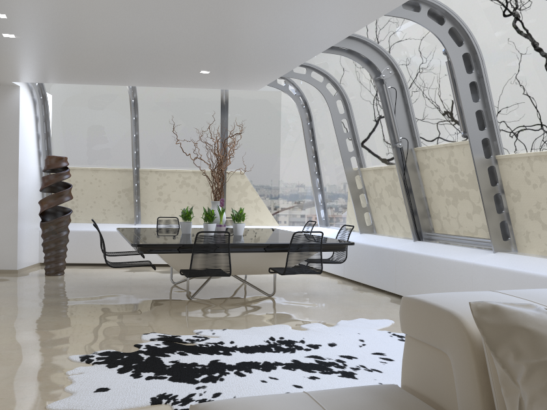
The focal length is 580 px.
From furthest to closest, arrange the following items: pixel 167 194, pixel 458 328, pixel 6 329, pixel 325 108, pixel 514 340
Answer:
pixel 167 194
pixel 325 108
pixel 6 329
pixel 458 328
pixel 514 340

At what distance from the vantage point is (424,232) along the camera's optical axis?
7.39 meters

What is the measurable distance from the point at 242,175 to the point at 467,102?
5274mm

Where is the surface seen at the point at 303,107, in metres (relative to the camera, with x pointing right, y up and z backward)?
(0.52, 1.71, -10.16)

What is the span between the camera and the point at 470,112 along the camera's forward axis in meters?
5.86

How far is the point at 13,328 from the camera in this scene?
5.36 m

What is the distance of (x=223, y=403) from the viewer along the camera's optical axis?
2.13 meters

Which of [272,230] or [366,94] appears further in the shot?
[272,230]

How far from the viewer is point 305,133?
10.1 m

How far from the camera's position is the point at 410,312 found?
2389 millimetres

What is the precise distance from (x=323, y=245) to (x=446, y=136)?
1941 millimetres

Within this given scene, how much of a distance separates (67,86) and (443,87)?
6299mm

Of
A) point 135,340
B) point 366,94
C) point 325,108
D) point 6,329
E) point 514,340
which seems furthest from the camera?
point 325,108

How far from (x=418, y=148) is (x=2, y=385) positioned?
17.3 feet

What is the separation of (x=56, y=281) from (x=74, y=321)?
2.83 metres

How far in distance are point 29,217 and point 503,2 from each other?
25.4 ft

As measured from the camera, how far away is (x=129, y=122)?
1011cm

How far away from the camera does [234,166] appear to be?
34.3 ft

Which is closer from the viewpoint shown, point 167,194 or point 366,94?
point 366,94

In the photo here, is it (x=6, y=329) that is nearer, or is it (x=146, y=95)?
(x=6, y=329)

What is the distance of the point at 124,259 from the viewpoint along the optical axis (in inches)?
398

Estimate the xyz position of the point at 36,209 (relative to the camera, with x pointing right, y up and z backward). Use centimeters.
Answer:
(-401, -8, -986)

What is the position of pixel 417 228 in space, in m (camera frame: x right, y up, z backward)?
(1.86, -0.31, -7.45)
